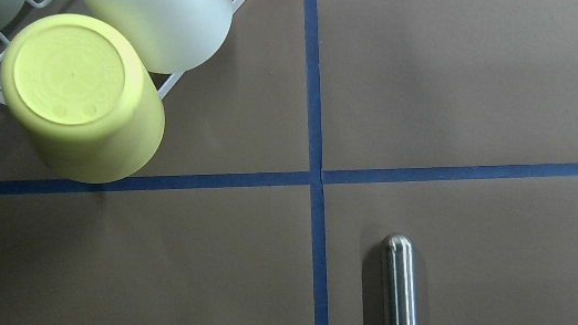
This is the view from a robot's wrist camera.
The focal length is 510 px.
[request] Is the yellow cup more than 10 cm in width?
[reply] no
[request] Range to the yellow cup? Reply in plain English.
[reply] Looking through the camera, the yellow cup is about 21.9 cm away.
